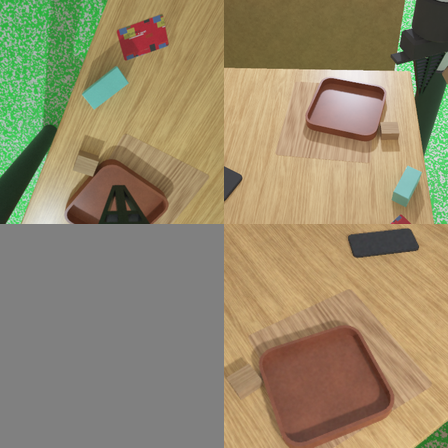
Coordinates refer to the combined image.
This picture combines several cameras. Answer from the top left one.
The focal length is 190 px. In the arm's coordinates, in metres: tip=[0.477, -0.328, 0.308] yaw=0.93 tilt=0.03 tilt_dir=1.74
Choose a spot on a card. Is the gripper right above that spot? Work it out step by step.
Card: at (143, 37)
Where the gripper would land: (104, 102)
Error right in the picture: about 0.071 m
Error up in the picture: about 0.118 m
Picture right, in the arm's axes = (cos(yaw), sin(yaw)) = (cos(0.93), sin(0.93)) = (0.598, 0.802)
Picture up, in the arm's axes = (-sin(yaw), cos(yaw)) = (-0.802, 0.598)
Move = error right * picture right + error up * picture up = 0.071 * (0.598, 0.802) + 0.118 * (-0.802, 0.598) = (-0.052, 0.128) m
New position = tip + move = (0.477, -0.328) + (-0.052, 0.128) = (0.425, -0.200) m
Length of the move = sqrt((-0.052)^2 + 0.128^2) = 0.138 m
Lined up (within 0.02 m)? 0.138 >= 0.02, so no
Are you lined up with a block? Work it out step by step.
Block: at (105, 87)
Where the gripper would land: (104, 102)
Error right in the picture: about 0.001 m
Error up in the picture: about 0.032 m
Picture right, in the arm's axes = (cos(yaw), sin(yaw)) = (cos(0.93), sin(0.93)) = (0.598, 0.802)
Picture up, in the arm's axes = (-sin(yaw), cos(yaw)) = (-0.802, 0.598)
Move = error right * picture right + error up * picture up = 0.001 * (0.598, 0.802) + 0.032 * (-0.802, 0.598) = (-0.025, 0.020) m
New position = tip + move = (0.477, -0.328) + (-0.025, 0.020) = (0.452, -0.308) m
Length of the move = sqrt((-0.025)^2 + 0.020^2) = 0.032 m
Lined up (within 0.02 m)? 0.032 >= 0.02, so no
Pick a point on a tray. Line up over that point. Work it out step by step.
Tray: at (100, 191)
Where the gripper would land: (104, 102)
Error right in the picture: about -0.007 m
Error up in the picture: about -0.210 m
Picture right, in the arm's axes = (cos(yaw), sin(yaw)) = (cos(0.93), sin(0.93)) = (0.598, 0.802)
Picture up, in the arm's axes = (-sin(yaw), cos(yaw)) = (-0.802, 0.598)
Move = error right * picture right + error up * picture up = -0.007 * (0.598, 0.802) + (-0.210) * (-0.802, 0.598) = (0.164, -0.131) m
New position = tip + move = (0.477, -0.328) + (0.164, -0.131) = (0.641, -0.459) m
Length of the move = sqrt(0.164^2 + (-0.131)^2) = 0.210 m
Lined up before moving (within 0.02 m)? 0.210 >= 0.02, so no
